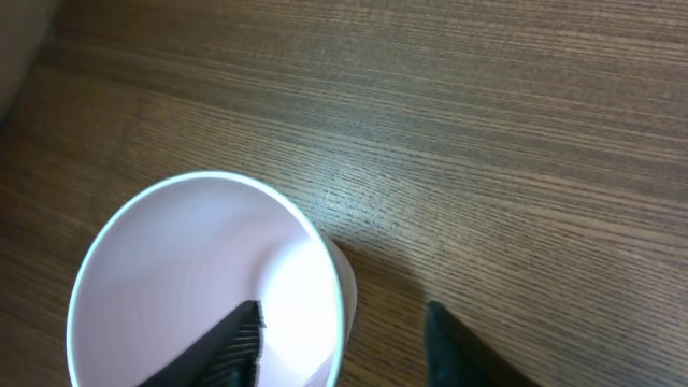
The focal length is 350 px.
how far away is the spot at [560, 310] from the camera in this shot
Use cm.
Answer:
That's 14.2cm.
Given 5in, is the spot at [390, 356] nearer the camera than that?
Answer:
No.
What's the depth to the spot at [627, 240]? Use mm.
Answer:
142mm or so.
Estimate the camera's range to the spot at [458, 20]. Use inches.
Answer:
Its depth is about 6.9in.
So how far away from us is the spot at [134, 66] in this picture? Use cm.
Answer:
Estimated at 21.8cm.
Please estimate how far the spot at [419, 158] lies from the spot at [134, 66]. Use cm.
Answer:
My estimate is 18.7cm.
